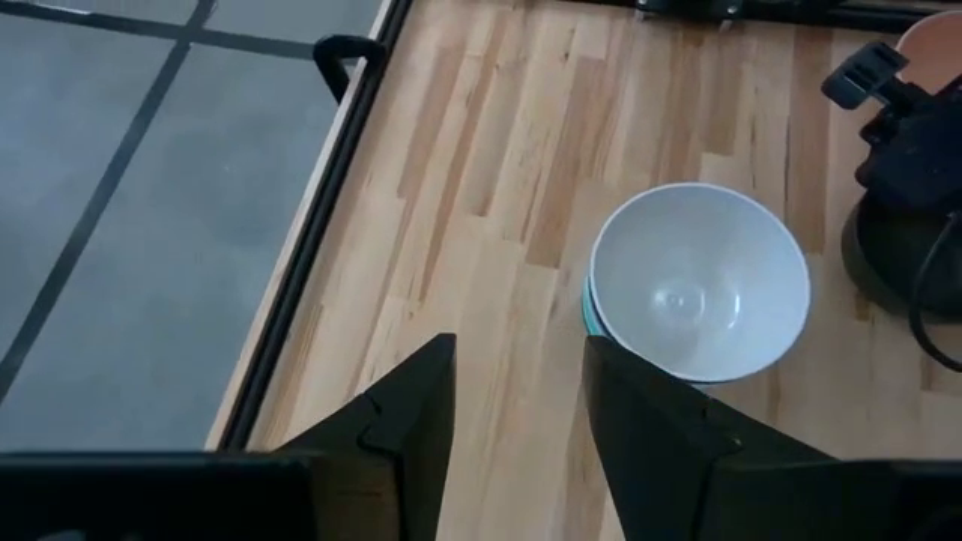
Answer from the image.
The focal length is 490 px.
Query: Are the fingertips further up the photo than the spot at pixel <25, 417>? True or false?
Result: true
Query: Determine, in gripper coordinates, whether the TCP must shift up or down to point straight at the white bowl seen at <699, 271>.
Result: down
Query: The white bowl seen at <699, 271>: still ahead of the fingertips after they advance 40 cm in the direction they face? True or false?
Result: false
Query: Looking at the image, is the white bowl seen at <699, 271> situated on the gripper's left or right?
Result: right
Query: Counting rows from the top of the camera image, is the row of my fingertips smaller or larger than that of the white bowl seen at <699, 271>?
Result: larger
